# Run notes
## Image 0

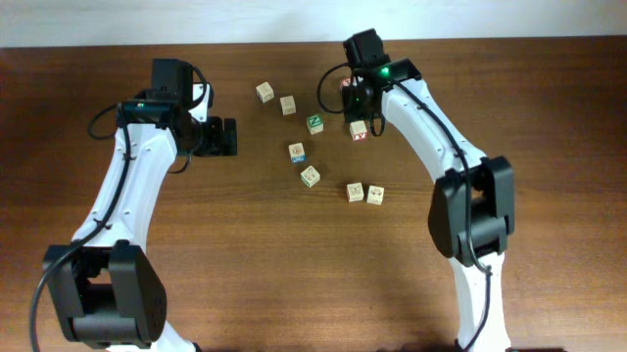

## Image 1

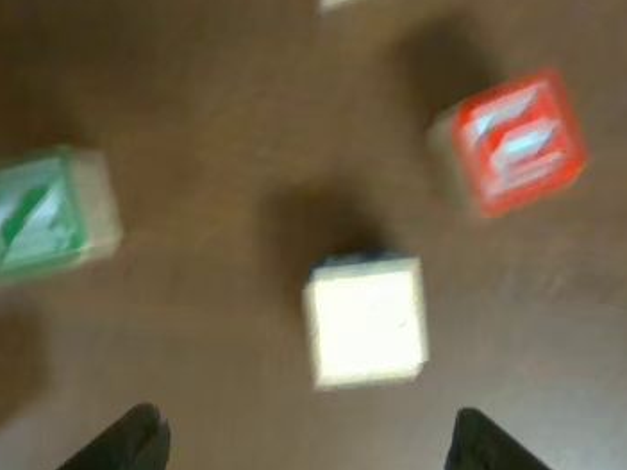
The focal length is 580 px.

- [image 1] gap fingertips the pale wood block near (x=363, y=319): 7.4 cm.
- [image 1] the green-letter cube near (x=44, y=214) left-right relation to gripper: Left.
